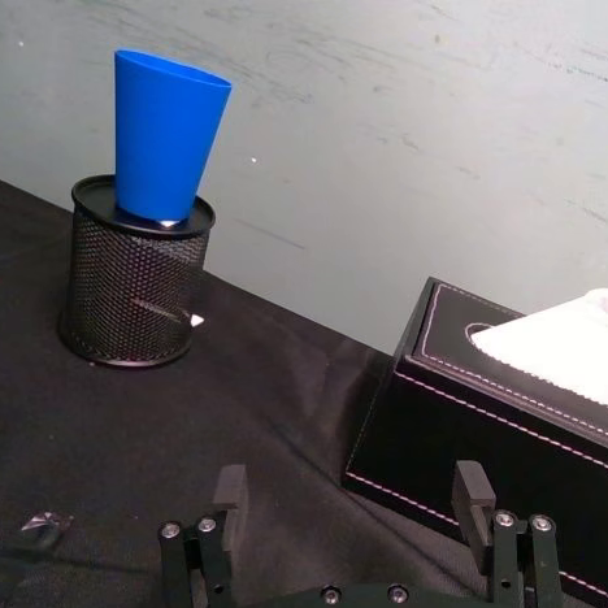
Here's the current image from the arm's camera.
**How wide should I open the fingers to get around the blue cup?
A. 0.7cm
B. 1.3cm
C. 5.1cm
D. 2.6cm**
C

